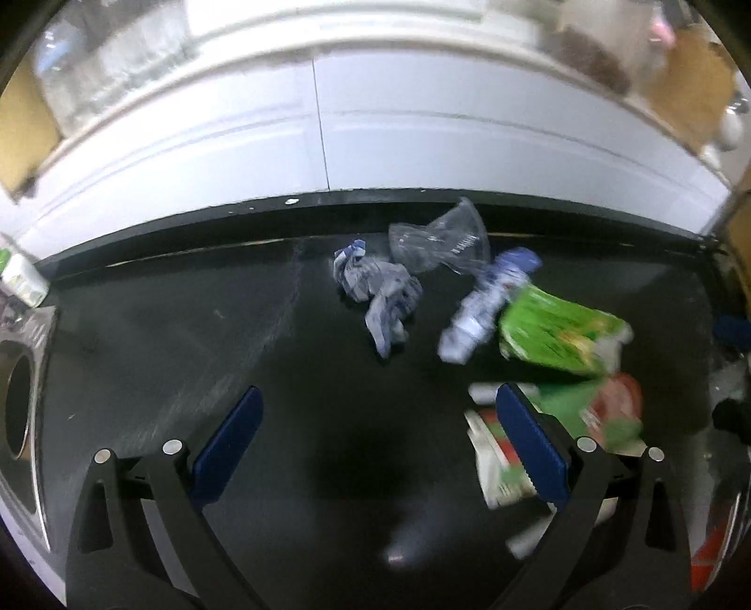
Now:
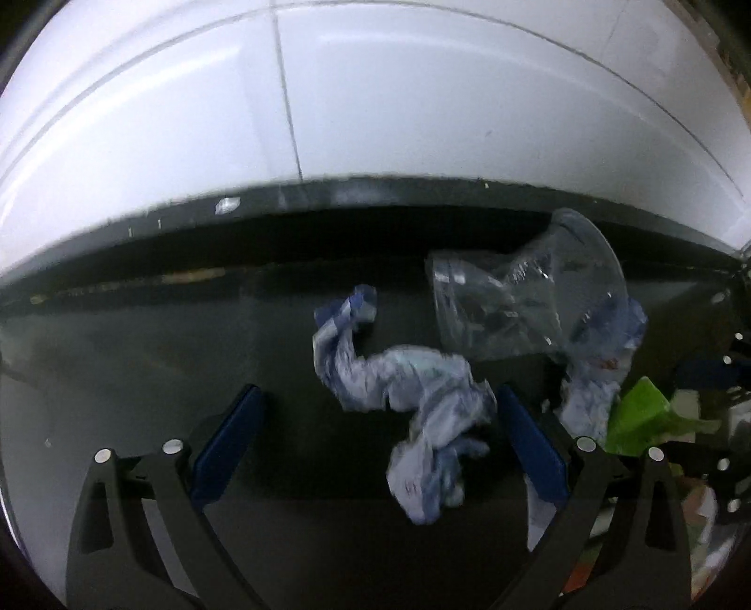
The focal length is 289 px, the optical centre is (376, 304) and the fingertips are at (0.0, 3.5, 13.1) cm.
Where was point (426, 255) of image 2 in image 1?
[388, 225]
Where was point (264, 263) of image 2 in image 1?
[308, 234]
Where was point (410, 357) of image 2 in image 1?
[377, 263]
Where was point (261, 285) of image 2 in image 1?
[305, 246]
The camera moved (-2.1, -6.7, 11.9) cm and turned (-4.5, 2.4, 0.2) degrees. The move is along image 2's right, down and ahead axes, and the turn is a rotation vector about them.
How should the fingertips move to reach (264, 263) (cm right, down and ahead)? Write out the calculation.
Match in image 1: (308, 234)
Lens distortion: small
Corrected for the turn = (308, 234) rotated by (4.5, -2.4, -0.2) degrees = (293, 209)
Parallax in y = 209 - 263 = -54 px
Pixels from centre = 209 - 304 = -95 px
Depth = (focal length · move down - pixels from centre · move ahead) / parallax = (289 · (-6.7) - (-95) · 11.9) / (-54) = (-1936.3 - (-1130.5)) / (-54) = -805.8 / (-54) = 14.9 cm
Right of the camera ≈ -6.2 cm
Down from the camera ≈ -2.3 cm
Offset = (right, down, depth) - fingertips = (-6.2, -2.3, 14.9) - (0.0, 3.5, 13.1) = (-6.2, -5.8, 1.8) cm
Would the fingertips close on that exact spot? no
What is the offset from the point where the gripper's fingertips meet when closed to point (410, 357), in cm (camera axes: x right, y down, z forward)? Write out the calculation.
Match in image 1: (377, 263)
Lens distortion: small
Corrected for the turn = (377, 263) rotated by (4.5, -2.4, -0.2) degrees = (365, 240)
Parallax in y = 240 - 357 = -117 px
Pixels from centre = 240 - 304 = -64 px
Depth = (focal length · move down - pixels from centre · move ahead) / parallax = (289 · (-6.7) - (-64) · 11.9) / (-117) = (-1936.3 - (-761.6)) / (-117) = -1174.7 / (-117) = 10.0 cm
Right of the camera = (x - centre x) · depth / focal length = (410 - 376) · 10.0 / 289 = 1.2 cm
Down from the camera = (y - centre y) · depth / focal length = (357 - 304) · 10.0 / 289 = 1.8 cm
Offset = (right, down, depth) - fingertips = (1.2, 1.8, 10.0) - (0.0, 3.5, 13.1) = (1.2, -1.7, -3.1) cm
Would the fingertips close on that exact spot? no
